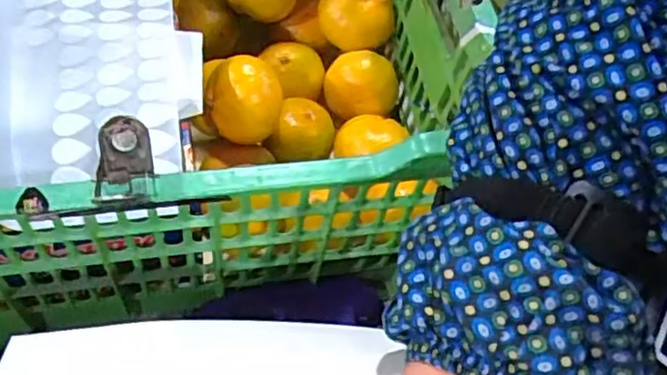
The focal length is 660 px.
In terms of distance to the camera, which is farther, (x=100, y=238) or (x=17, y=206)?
(x=100, y=238)

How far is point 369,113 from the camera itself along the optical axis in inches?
22.48

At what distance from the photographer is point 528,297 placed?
238mm

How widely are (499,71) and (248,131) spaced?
10.11 inches

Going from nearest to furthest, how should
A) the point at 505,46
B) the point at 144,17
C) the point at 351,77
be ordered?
the point at 505,46
the point at 144,17
the point at 351,77

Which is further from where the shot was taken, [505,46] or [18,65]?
[18,65]

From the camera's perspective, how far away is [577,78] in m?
0.267

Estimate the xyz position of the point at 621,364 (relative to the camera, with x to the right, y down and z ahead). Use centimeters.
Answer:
(10.0, 6.2, 24.1)

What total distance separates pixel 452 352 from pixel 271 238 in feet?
0.699

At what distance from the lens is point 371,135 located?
54.3 cm

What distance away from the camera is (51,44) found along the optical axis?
459mm

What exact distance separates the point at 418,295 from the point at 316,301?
278 millimetres

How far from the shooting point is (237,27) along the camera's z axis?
1.961ft

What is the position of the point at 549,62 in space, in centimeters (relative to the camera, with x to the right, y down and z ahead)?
(8.7, -5.0, 27.4)

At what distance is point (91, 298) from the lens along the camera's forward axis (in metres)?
0.490

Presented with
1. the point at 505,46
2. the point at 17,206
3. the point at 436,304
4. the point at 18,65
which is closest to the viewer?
the point at 436,304

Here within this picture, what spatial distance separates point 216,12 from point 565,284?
0.442 meters

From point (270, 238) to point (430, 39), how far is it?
0.203 m

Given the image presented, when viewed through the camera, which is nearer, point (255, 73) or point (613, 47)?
point (613, 47)

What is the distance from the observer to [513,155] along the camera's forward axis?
27.6 centimetres

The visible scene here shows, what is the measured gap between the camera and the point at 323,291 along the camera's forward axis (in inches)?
21.01

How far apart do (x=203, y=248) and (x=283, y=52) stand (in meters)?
0.213

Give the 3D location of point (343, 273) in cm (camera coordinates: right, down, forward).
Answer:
(0.8, 6.9, 53.2)
